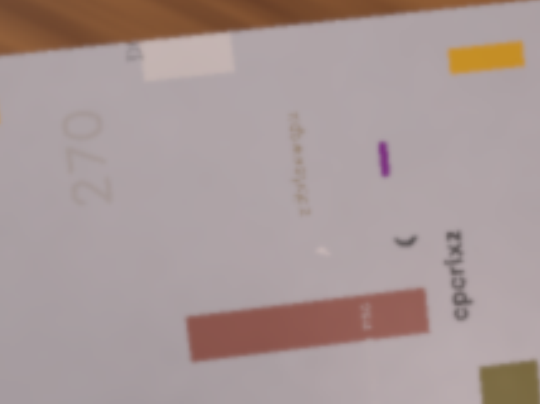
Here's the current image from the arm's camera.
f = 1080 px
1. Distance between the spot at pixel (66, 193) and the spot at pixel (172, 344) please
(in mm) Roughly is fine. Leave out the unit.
35
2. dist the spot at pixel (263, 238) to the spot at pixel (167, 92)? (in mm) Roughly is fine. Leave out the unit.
32
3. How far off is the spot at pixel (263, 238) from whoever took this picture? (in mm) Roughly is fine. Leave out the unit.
206
